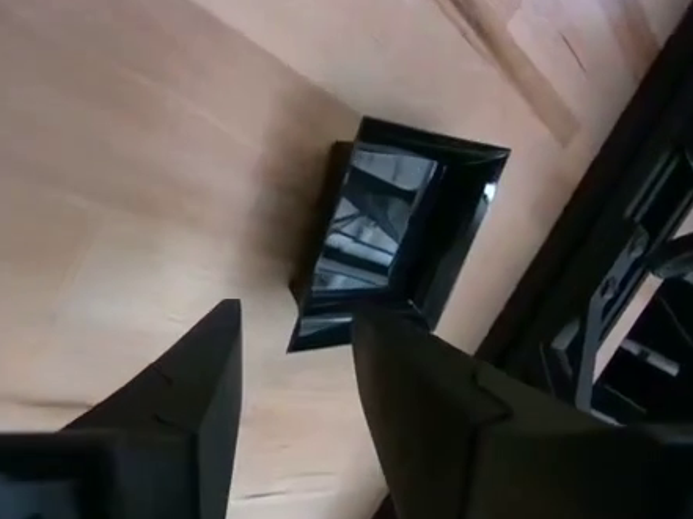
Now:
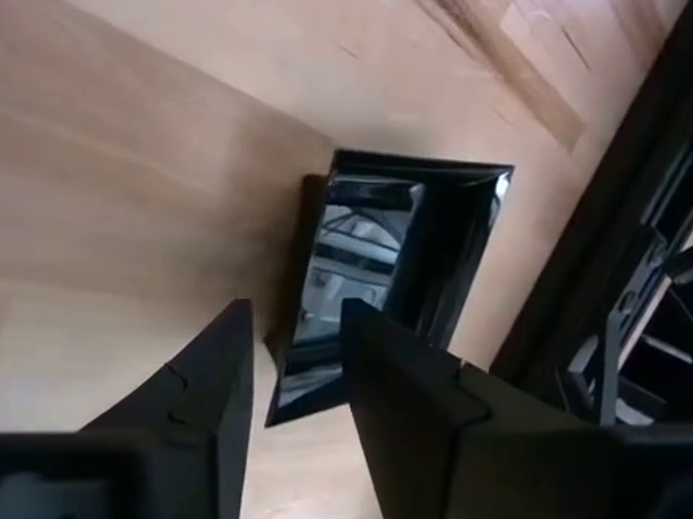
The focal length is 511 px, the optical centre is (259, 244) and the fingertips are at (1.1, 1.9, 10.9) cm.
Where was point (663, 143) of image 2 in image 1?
[649, 146]
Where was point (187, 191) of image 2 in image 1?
[237, 144]
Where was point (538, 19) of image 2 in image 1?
[540, 25]
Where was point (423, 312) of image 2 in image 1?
[422, 281]
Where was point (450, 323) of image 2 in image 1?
[444, 294]
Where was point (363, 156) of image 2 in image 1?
[384, 126]
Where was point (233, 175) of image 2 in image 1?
[275, 134]
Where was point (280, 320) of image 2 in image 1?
[302, 268]
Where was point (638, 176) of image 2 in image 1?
[626, 174]
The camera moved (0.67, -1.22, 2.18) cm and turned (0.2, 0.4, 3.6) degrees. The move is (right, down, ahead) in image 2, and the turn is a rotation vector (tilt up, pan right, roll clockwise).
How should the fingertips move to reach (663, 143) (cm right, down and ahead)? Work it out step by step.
Match in image 1: (649, 146)
Lens distortion: small
With the camera's turn undone = (649, 146) rotated by (-0.2, -0.4, -3.6) degrees = (636, 124)
Shift in x = 636 − 663 = -27 px
Pixels from centre = 636 − 259 = 377 px
Depth = (focal length × move right − pixels from centre × move ahead) / shift = (511 × 0.67 − 377 × 2.18) / (-27) = (342.37 − 821.86) / (-27) = -479.49 / (-27) = 17.8 cm
Right of the camera ≈ 14.3 cm
Down from the camera ≈ -3.5 cm
From the fingertips = (right, down, depth) − fingertips = (14.3, -3.5, 17.8) − (1.1, 1.9, 10.9) = (13.2, -5.4, 6.9) cm
Between the fingers? no
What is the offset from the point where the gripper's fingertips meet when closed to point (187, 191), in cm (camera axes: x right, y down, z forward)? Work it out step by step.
Match in image 1: (237, 144)
Lens distortion: small
With the camera's turn undone = (237, 144) rotated by (-0.2, -0.4, -3.6) degrees = (227, 148)
Shift in y = 148 − 191 = -43 px
Pixels from centre = 148 − 244 = -96 px
Depth = (focal length × move down − pixels from centre × move ahead) / shift = (511 × (-1.22) − (-96) × 2.18) / (-43) = (-623.42 − (-209.28)) / (-43) = -414.14 / (-43) = 9.6 cm
Right of the camera = (x − centre x) × depth / focal length = (187 − 259) × 9.6 / 511 = -1.4 cm
Down from the camera = (y − centre y) × depth / focal length = (191 − 244) × 9.6 / 511 = -1.0 cm
From the fingertips = (right, down, depth) − fingertips = (-1.4, -1.0, 9.6) − (1.1, 1.9, 10.9) = (-2.5, -2.9, -1.3) cm
Between the fingers? no
